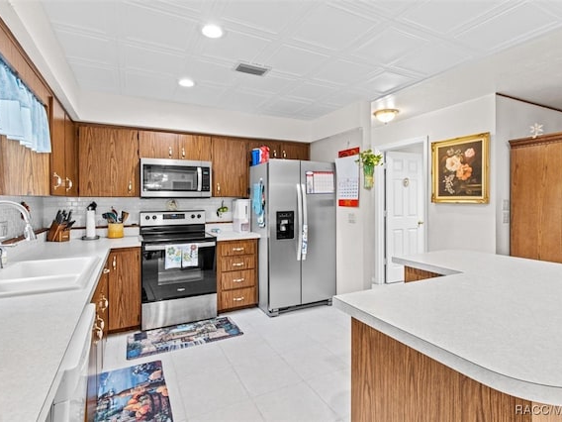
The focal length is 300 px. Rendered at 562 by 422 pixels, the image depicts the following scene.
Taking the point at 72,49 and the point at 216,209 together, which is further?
the point at 216,209

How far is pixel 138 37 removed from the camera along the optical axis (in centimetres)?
211

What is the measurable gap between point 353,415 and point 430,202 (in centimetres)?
311

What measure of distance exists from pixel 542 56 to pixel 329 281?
292 cm

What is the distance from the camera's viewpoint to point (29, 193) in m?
1.90

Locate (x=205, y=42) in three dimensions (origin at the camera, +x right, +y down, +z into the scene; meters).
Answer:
(-0.55, -1.22, 2.19)

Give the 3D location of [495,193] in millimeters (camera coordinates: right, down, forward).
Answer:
(2202, -178, 3203)

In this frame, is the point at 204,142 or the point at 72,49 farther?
the point at 204,142

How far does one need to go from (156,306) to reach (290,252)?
5.15ft

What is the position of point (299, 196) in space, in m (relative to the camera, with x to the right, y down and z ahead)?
(0.22, -0.17, 3.66)

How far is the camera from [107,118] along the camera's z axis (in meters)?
3.20

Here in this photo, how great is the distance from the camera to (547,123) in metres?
3.68

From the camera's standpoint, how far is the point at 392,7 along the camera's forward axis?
6.02ft

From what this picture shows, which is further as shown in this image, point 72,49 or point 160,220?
point 160,220

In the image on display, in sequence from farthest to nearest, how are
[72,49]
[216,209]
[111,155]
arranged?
[216,209]
[111,155]
[72,49]

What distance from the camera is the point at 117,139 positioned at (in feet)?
10.8

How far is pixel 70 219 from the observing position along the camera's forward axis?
10.6 feet

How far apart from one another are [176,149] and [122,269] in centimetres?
150

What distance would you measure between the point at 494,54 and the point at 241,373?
313 cm

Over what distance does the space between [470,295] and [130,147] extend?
3.40m

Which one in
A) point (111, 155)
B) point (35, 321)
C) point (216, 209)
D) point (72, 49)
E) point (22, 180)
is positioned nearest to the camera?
point (35, 321)

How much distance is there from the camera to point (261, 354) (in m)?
2.62

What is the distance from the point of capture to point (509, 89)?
3046 mm
